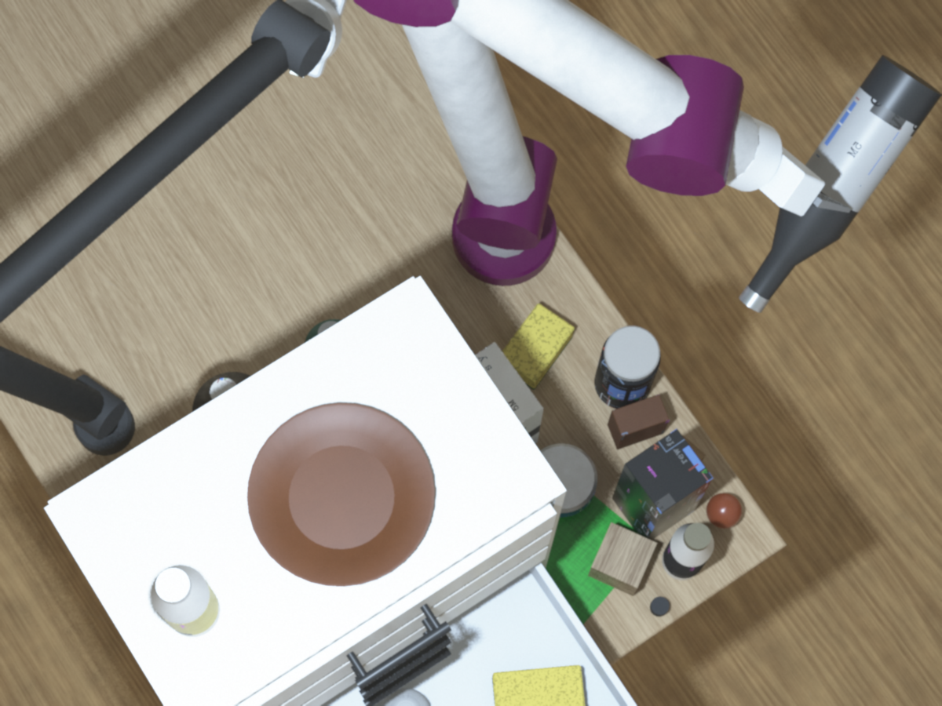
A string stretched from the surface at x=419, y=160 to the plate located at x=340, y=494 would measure 0.7 metres.
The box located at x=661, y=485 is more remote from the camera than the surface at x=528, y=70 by 0.3 metres.
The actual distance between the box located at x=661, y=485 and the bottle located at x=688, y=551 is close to 0.1 metres.
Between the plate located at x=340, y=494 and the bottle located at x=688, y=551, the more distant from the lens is the bottle.
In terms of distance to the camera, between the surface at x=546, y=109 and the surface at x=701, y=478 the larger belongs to the surface at x=546, y=109.
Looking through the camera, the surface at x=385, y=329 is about 2.0 metres away.
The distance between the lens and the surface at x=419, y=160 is 2.5 metres.
